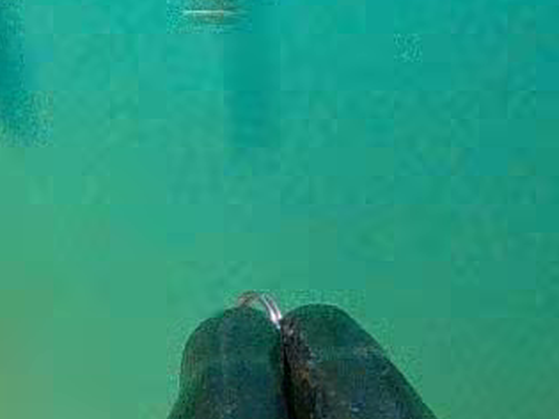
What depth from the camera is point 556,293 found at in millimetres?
223

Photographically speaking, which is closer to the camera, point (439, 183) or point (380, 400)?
point (380, 400)

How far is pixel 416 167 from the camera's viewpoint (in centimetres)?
22.0

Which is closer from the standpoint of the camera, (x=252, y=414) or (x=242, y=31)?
(x=252, y=414)

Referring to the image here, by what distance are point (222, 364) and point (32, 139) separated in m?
0.191

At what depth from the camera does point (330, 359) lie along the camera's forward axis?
0.078 m

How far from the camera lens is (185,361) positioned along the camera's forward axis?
8.6 centimetres

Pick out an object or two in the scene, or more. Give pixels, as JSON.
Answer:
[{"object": "thin silver key ring", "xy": [259, 302]}]

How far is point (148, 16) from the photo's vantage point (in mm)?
223

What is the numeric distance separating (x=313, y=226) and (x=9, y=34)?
11.6 cm

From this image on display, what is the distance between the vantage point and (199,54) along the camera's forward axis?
22.3cm

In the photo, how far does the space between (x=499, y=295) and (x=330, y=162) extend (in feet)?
0.219

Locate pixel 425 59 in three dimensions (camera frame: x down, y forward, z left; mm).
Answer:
(-41, 209, -40)

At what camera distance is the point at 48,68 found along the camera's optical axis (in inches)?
9.25

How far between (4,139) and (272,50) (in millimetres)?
101

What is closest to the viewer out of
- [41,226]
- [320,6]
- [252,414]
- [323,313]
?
[252,414]

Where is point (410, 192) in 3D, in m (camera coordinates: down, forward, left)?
(-0.005, 0.223, -0.039)

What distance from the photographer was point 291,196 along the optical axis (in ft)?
0.762
